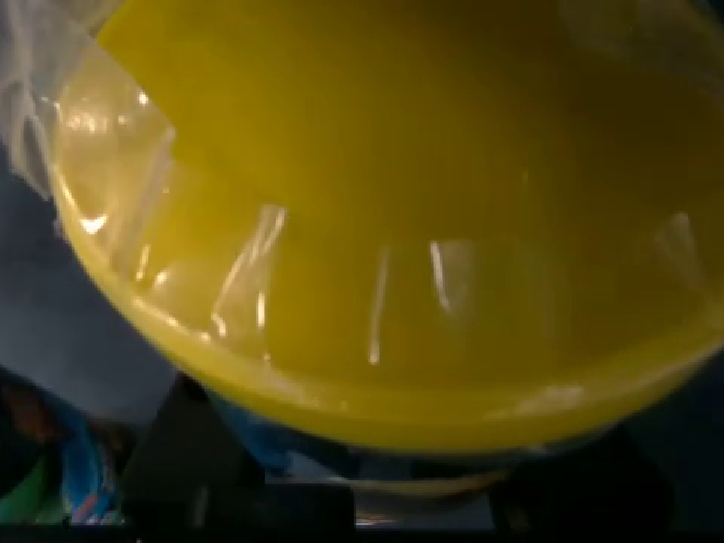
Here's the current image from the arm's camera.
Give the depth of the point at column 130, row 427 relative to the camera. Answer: Around 0.249 m.
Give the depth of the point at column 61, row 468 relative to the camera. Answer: Around 0.181 m.
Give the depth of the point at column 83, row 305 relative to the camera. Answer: Around 0.288 m.
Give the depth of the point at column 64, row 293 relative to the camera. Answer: Around 0.293 m.
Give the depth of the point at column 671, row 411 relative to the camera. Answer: Around 0.263 m.
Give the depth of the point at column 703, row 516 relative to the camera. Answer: Around 0.240 m.
